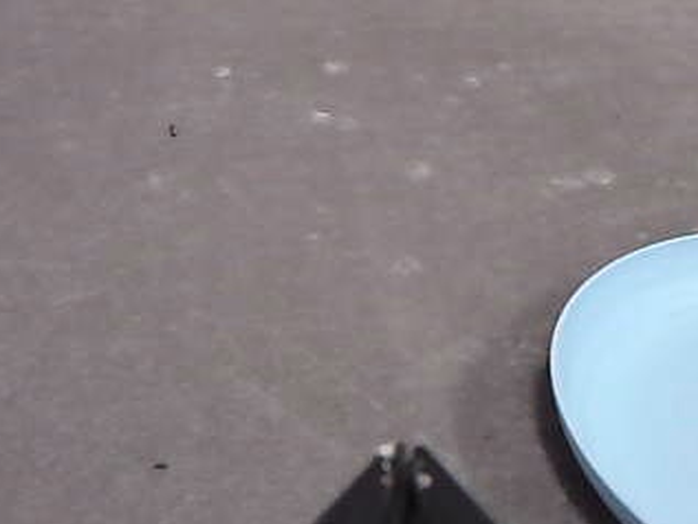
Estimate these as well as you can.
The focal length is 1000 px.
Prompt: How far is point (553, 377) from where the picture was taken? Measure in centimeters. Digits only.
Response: 30.5

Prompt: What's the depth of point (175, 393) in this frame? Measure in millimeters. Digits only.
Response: 335

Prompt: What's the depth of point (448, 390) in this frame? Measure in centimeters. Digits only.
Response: 33.6

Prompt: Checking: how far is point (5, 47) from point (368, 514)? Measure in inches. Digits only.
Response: 22.4

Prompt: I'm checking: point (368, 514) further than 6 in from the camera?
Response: no

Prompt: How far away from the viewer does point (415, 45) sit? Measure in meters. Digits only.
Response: 0.631

